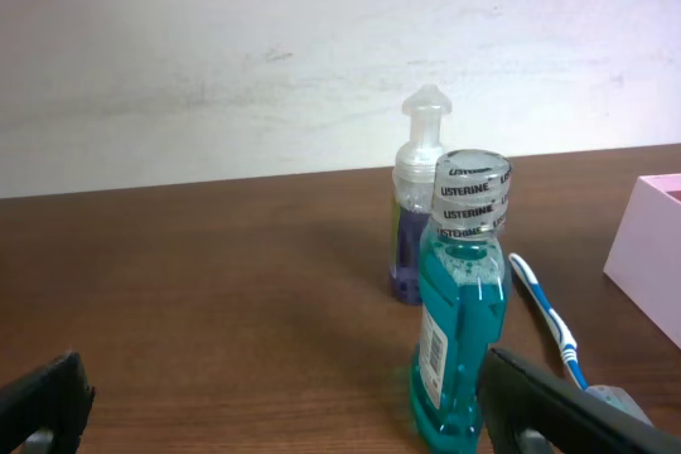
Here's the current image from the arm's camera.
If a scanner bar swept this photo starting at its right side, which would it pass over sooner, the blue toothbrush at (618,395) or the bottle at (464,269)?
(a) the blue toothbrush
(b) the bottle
(a)
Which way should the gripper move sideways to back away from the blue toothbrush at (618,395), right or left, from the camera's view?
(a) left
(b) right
(a)
